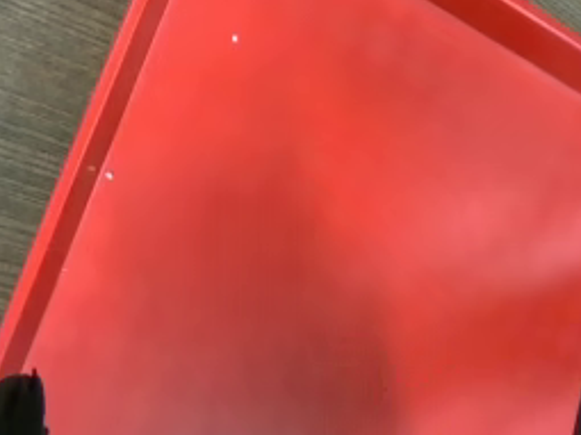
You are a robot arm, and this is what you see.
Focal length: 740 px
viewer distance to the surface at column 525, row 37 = 27.3 centimetres
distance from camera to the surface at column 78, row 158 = 20.4 centimetres
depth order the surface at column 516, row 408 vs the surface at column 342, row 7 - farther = the surface at column 516, row 408
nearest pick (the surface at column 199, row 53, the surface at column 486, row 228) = the surface at column 199, row 53
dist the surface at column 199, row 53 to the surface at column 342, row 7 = 5.3 centimetres
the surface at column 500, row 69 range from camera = 27.9 centimetres
